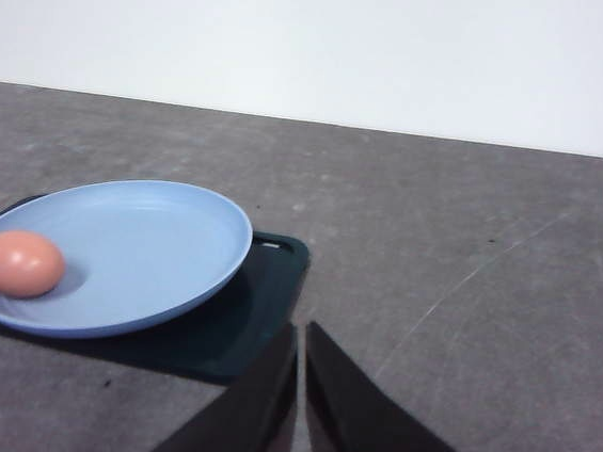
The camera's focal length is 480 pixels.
Depth of the egg located at (x=19, y=263) from the viewer?
1. 0.307 meters
2. 0.611 meters
3. 1.220 meters
1

Work out whether the spot at pixel (x=162, y=381) or the plate located at (x=153, y=247) is the more distant one.
1. the spot at pixel (x=162, y=381)
2. the plate located at (x=153, y=247)
2

Would you say the spot at pixel (x=227, y=39) or the spot at pixel (x=92, y=168) is farther from the camera?
1. the spot at pixel (x=227, y=39)
2. the spot at pixel (x=92, y=168)
1

